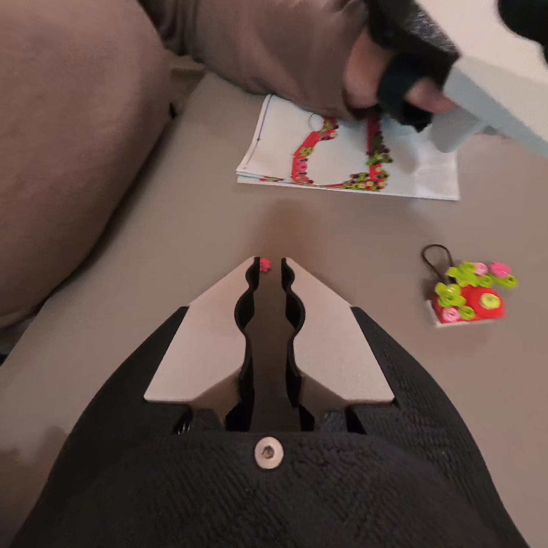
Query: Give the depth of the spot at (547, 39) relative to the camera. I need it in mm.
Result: 106 millimetres
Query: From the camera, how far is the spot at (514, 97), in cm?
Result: 9.9 centimetres
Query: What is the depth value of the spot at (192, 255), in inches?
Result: 7.3 inches
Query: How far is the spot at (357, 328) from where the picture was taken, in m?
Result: 0.085 metres
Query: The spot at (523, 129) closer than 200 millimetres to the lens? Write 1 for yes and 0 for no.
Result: 1
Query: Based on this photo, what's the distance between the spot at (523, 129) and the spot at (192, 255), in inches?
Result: 7.4 inches
